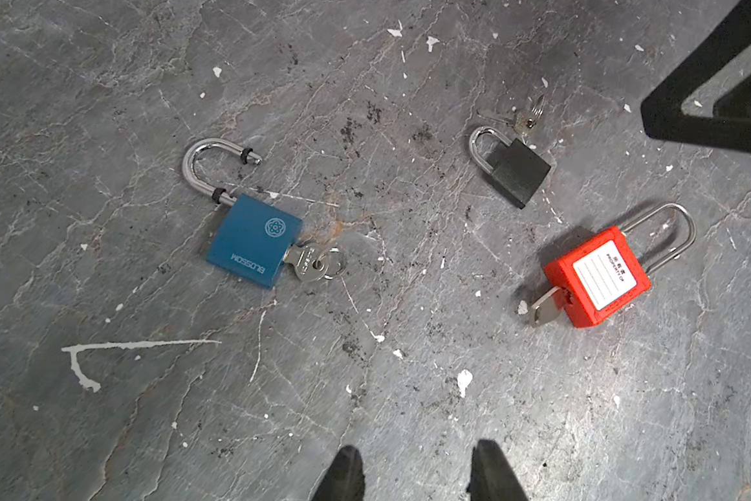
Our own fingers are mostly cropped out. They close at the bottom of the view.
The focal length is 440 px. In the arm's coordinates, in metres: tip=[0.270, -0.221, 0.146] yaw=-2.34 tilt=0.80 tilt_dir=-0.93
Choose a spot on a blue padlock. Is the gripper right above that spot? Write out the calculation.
Blue padlock: at (257, 235)
Spot straight below the gripper: (370, 424)
Offset right in the picture ≈ -0.060 m
Offset up in the picture ≈ 0.085 m
Picture right, in the arm's axes = (cos(yaw), sin(yaw)) = (cos(-2.34), sin(-2.34)) = (-0.696, -0.718)
Picture up, in the arm's axes = (-sin(yaw), cos(yaw)) = (0.718, -0.696)
Move = offset right × picture right + offset up × picture up = -0.060 × (-0.696, -0.718) + 0.085 × (0.718, -0.696) = (0.103, -0.016) m
Target = tip + move = (0.270, -0.221) + (0.103, -0.016) = (0.373, -0.237) m
Length of the move = √(0.103² + (-0.016)²) = 0.104 m
Lined up (within 0.02 m)? 0.104 ≥ 0.02, so no
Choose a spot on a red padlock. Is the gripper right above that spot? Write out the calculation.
Red padlock: at (597, 278)
Spot straight below the gripper: (370, 424)
Offset right in the picture ≈ 0.123 m
Offset up in the picture ≈ 0.068 m
Picture right, in the arm's axes = (cos(yaw), sin(yaw)) = (cos(-2.34), sin(-2.34)) = (-0.696, -0.718)
Picture up, in the arm's axes = (-sin(yaw), cos(yaw)) = (0.718, -0.696)
Move = offset right × picture right + offset up × picture up = 0.123 × (-0.696, -0.718) + 0.068 × (0.718, -0.696) = (-0.037, -0.136) m
Target = tip + move = (0.270, -0.221) + (-0.037, -0.136) = (0.233, -0.357) m
Length of the move = √((-0.037)² + (-0.136)²) = 0.141 m
Lined up (within 0.02 m)? 0.141 ≥ 0.02, so no
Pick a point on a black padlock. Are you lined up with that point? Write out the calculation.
Black padlock: at (519, 173)
Spot straight below the gripper: (370, 424)
Offset right in the picture ≈ 0.086 m
Offset up in the picture ≈ 0.129 m
Picture right, in the arm's axes = (cos(yaw), sin(yaw)) = (cos(-2.34), sin(-2.34)) = (-0.696, -0.718)
Picture up, in the arm's axes = (-sin(yaw), cos(yaw)) = (0.718, -0.696)
Move = offset right × picture right + offset up × picture up = 0.086 × (-0.696, -0.718) + 0.129 × (0.718, -0.696) = (0.033, -0.152) m
Target = tip + move = (0.270, -0.221) + (0.033, -0.152) = (0.303, -0.373) m
Length of the move = √(0.033² + (-0.152)²) = 0.156 m
Lined up (within 0.02 m)? 0.156 ≥ 0.02, so no
